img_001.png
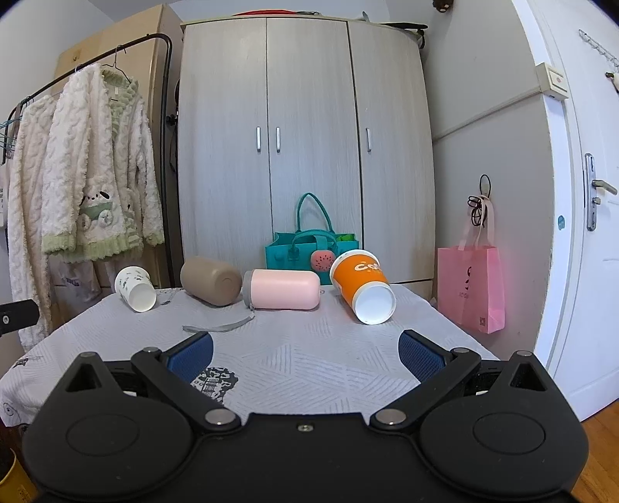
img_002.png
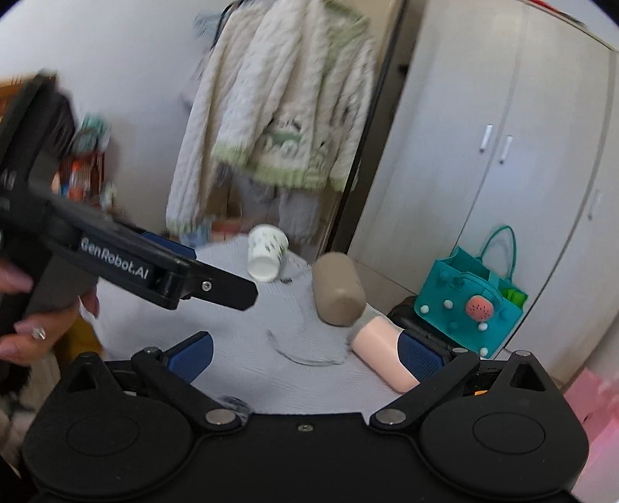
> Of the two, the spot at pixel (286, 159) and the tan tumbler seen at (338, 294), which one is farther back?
the spot at pixel (286, 159)
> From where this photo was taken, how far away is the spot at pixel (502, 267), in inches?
about 30.4 in
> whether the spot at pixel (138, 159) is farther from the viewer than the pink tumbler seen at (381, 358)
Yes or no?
yes
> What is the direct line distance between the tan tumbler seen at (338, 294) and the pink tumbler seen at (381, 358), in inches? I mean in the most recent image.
about 4.3 in
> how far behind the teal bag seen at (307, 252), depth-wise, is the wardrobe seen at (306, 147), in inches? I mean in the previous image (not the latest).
about 6.0 in
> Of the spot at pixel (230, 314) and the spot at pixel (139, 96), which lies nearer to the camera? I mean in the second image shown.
the spot at pixel (230, 314)
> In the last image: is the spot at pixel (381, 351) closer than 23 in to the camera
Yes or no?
yes
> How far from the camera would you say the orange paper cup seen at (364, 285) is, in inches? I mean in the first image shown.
about 14.8 in
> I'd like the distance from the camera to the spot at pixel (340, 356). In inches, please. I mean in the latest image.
about 14.7 in
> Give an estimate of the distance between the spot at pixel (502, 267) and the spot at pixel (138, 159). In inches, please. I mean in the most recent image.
about 64.6 in
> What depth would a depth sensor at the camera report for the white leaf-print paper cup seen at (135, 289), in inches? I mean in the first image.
about 16.1 in
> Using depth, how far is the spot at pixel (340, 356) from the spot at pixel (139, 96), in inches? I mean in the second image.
about 55.8 in
